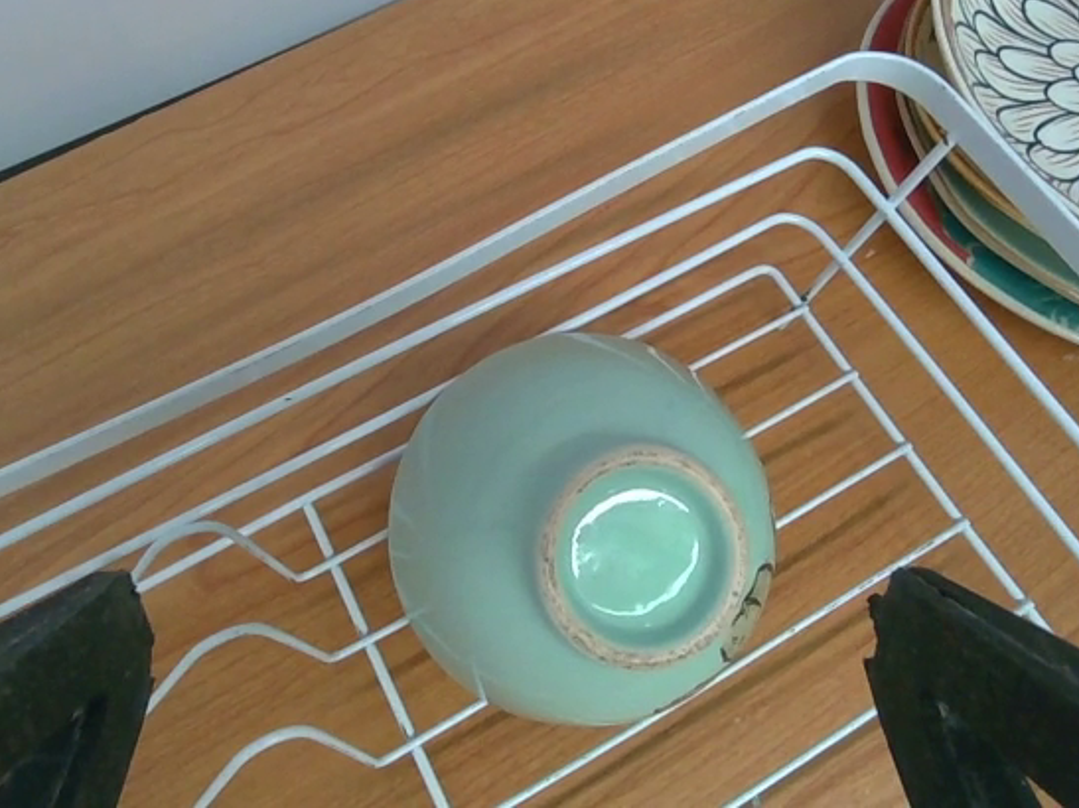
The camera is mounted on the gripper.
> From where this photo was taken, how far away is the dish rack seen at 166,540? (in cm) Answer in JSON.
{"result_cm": 27.6}
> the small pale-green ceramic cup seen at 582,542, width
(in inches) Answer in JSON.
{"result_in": 4.3}
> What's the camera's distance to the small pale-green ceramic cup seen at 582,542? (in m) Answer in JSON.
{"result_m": 0.185}
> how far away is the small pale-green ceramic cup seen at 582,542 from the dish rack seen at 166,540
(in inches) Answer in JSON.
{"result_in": 6.6}
